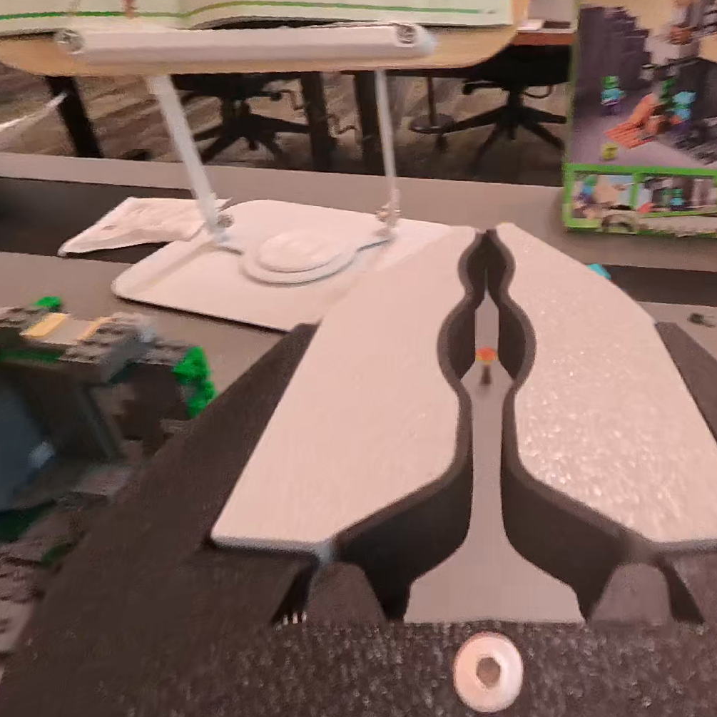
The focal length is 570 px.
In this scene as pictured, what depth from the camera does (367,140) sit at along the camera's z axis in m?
2.018

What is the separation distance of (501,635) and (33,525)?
0.946ft

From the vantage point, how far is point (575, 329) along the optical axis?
89 millimetres

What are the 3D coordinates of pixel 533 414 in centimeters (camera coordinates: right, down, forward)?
(2.5, 0.7, 7.8)

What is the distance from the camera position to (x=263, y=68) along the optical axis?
354 millimetres

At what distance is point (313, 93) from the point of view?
2009 mm

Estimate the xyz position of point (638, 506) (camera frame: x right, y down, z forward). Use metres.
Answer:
(0.033, 0.017, 0.065)

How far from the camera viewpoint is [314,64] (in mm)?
347

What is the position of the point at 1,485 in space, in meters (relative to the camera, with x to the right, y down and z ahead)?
(-0.148, 0.050, 0.306)

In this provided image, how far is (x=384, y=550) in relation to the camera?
0.072 m

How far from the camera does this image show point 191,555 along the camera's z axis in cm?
7.2

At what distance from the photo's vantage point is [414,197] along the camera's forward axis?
0.537 meters

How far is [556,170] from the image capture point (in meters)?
2.176
